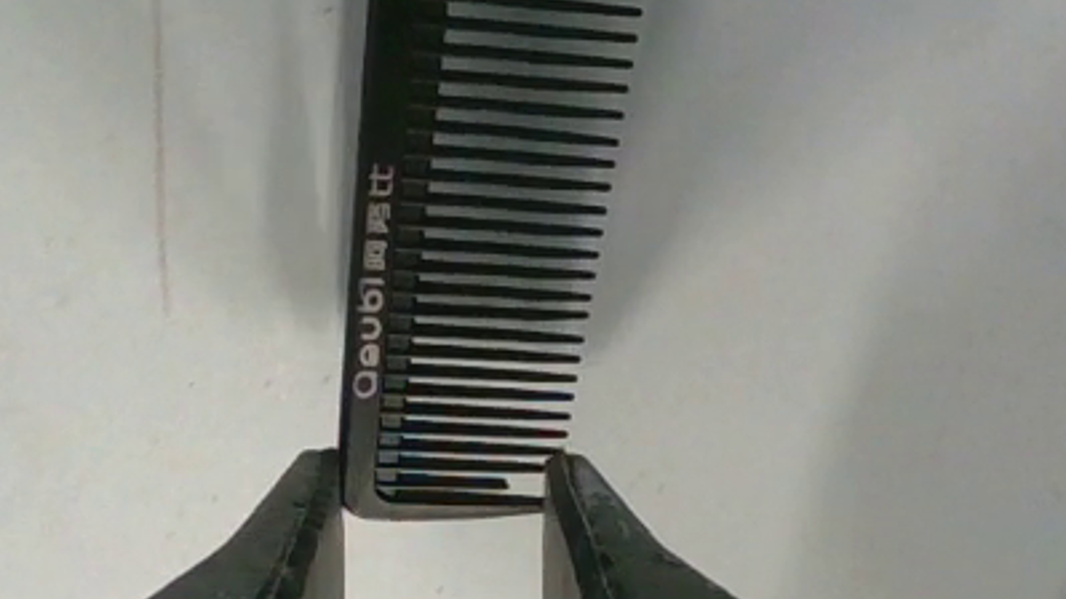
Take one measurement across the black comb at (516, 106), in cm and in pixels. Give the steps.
True span ~ 3.0 cm
Edges: (362, 94), (623, 115)
Span in the image = sqrt((623 - 362)**2 + (115 - 94)**2) = 262 px
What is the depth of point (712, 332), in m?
0.153
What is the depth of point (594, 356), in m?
0.157
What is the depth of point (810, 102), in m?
0.133
